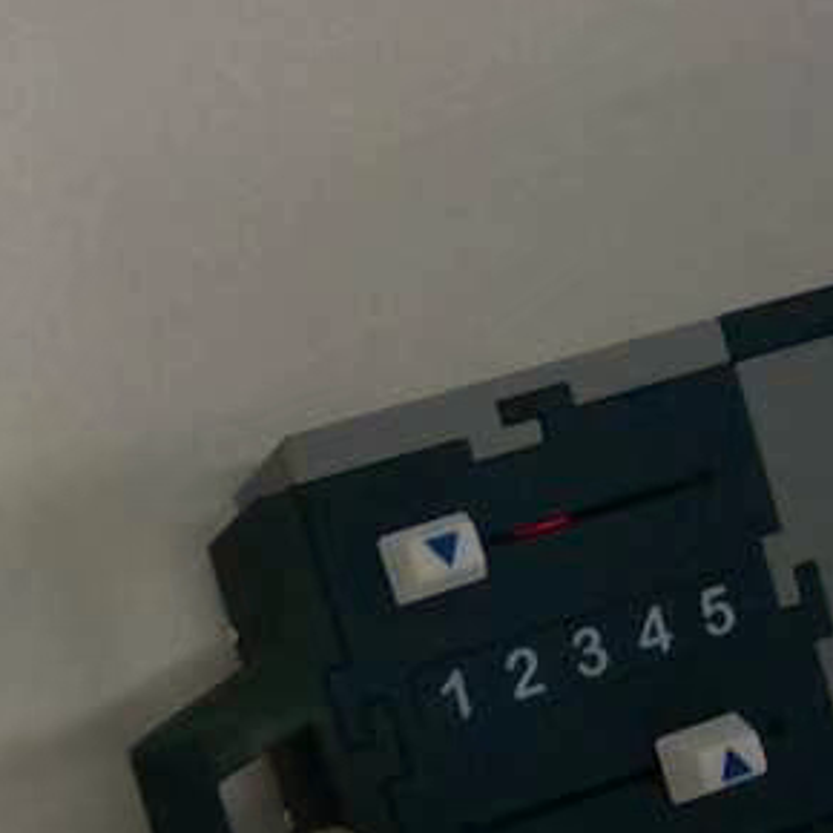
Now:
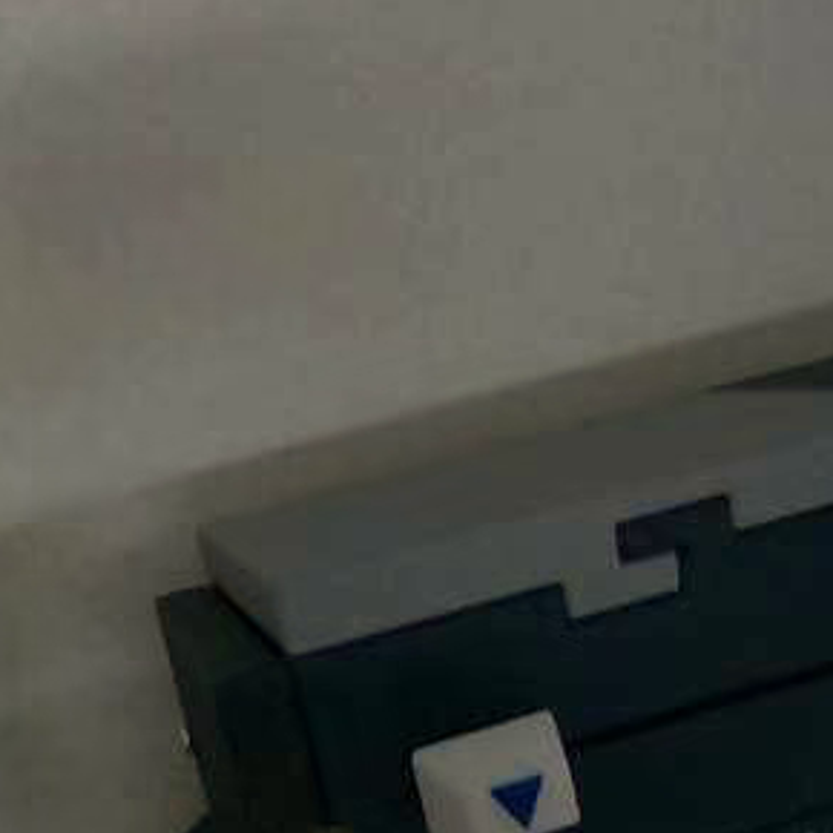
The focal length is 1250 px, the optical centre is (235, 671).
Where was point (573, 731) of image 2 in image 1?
[483, 529]
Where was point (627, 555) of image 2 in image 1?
[507, 422]
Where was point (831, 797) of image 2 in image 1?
[665, 581]
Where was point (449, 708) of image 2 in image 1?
[402, 513]
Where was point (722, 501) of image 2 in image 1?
[564, 387]
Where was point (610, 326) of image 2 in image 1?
[517, 360]
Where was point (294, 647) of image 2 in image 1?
[300, 479]
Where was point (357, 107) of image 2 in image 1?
[329, 224]
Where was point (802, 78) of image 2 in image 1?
[632, 196]
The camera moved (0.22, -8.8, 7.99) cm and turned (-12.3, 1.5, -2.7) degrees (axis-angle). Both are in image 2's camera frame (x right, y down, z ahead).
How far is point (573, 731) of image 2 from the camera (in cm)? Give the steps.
Same point in image 1: (483, 529)
Lens distortion: small
With the camera's turn undone = (483, 529) rotated by (12.3, -1.5, 2.7) degrees = (473, 259)
Shift in y = 259 − 731 = -472 px
Pixels from centre = 259 − 671 = -412 px
Depth = (focal length × move down − pixels from centre × move ahead) ÷ shift = (1250 × (-8.8) − (-412) × 7.99) ÷ (-472) = (-11000 − (-3291.88)) ÷ (-472) = -7708.12 ÷ (-472) = 16.3 cm
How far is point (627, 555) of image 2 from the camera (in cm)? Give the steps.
Same point in image 1: (507, 422)
Lens distortion: small
With the camera's turn undone = (507, 422) rotated by (12.3, -1.5, 2.7) degrees = (509, 142)
Shift in y = 142 − 555 = -413 px
Pixels from centre = 142 − 671 = -529 px
Depth = (focal length × move down − pixels from centre × move ahead) ÷ shift = (1250 × (-8.8) − (-529) × 7.99) ÷ (-413) = (-11000 − (-4226.71)) ÷ (-413) = -6773.29 ÷ (-413) = 16.4 cm
